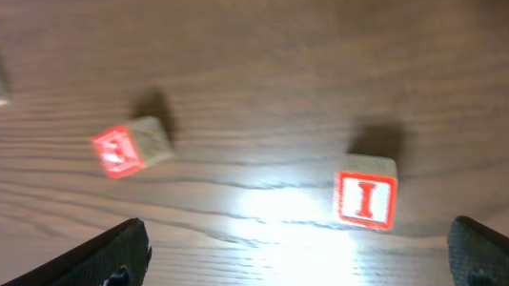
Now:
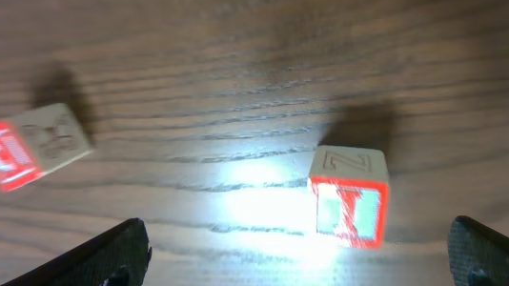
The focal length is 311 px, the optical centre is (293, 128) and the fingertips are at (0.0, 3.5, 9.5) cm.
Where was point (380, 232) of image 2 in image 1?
[391, 217]
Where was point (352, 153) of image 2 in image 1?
[369, 160]
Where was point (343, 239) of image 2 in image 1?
[362, 222]
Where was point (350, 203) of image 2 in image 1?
[367, 193]
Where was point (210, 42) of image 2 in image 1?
[268, 76]
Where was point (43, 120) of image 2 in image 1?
[143, 128]
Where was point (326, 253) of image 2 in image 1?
[347, 243]
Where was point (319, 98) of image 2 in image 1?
[346, 119]
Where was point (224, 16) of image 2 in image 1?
[281, 58]
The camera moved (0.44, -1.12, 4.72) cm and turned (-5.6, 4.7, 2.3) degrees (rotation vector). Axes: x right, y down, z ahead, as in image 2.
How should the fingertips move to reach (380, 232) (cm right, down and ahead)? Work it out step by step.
Match in image 1: (391, 217)
Lens distortion: small
Corrected for the turn = (391, 217) rotated by (5.6, -4.7, -2.3) degrees = (365, 180)
Parallax in y = 180 − 232 = -52 px
Pixels from centre = 180 − 128 = 52 px
Depth = (focal length × move down − pixels from centre × move ahead) / parallax = (311 × (-1.12) − 52 × 4.72) / (-52) = (-348.32 − 245.44) / (-52) = -593.76 / (-52) = 11.4 cm
Right of the camera = (x − centre x) × depth / focal length = (380 − 293) × 11.4 / 311 = 3.2 cm
Down from the camera = (y − centre y) × depth / focal length = (232 − 128) × 11.4 / 311 = 3.8 cm
Offset = (right, down, depth) − fingertips = (3.2, 3.8, 11.4) − (0.0, 3.5, 9.5) = (3.2, 0.3, 1.9) cm
Would closing now pinch that exact spot? no
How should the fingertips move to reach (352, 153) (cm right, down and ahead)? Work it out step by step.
Match in image 1: (369, 160)
Lens distortion: small
Corrected for the turn = (369, 160) rotated by (5.6, -4.7, -2.3) degrees = (343, 127)
Parallax in y = 127 − 153 = -26 px
Pixels from centre = 127 − 128 = -1 px
Depth = (focal length × move down − pixels from centre × move ahead) / parallax = (311 × (-1.12) − (-1) × 4.72) / (-26) = (-348.32 − (-4.72)) / (-26) = -343.6 / (-26) = 13.2 cm
Right of the camera = (x − centre x) × depth / focal length = (352 − 293) × 13.2 / 311 = 2.5 cm
Down from the camera = (y − centre y) × depth / focal length = (153 − 128) × 13.2 / 311 = 1.1 cm
Offset = (right, down, depth) − fingertips = (2.5, 1.1, 13.2) − (0.0, 3.5, 9.5) = (2.5, -2.4, 3.7) cm
Would closing now pinch that exact spot? no
